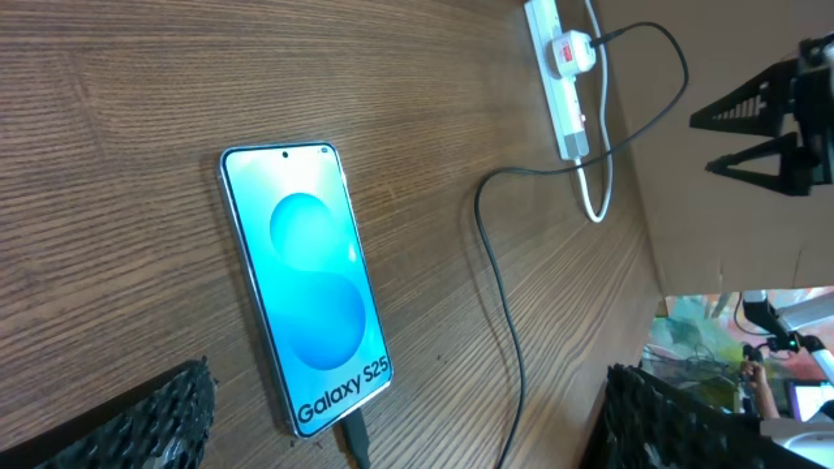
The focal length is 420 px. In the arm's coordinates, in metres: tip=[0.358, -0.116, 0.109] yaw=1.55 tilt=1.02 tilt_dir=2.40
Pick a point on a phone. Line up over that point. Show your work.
Phone: pixel (306, 300)
Where the gripper would land: (194, 360)
Error right in the picture ≈ 0.049 m
Error up in the picture ≈ 0.029 m
Picture right, in the arm's axes = (cos(yaw), sin(yaw)) = (cos(1.55), sin(1.55)) = (0.021, 1.000)
Picture up, in the arm's axes = (-sin(yaw), cos(yaw)) = (-1.000, 0.021)
Move = error right × picture right + error up × picture up = 0.049 × (0.021, 1.000) + 0.029 × (-1.000, 0.021) = (-0.028, 0.050) m
New position = tip + move = (0.358, -0.116) + (-0.028, 0.050) = (0.330, -0.066) m
Distance to move = √((-0.028)² + 0.050²) = 0.057 m
Lined up before moving (within 0.02 m)? 0.057 ≥ 0.02, so no
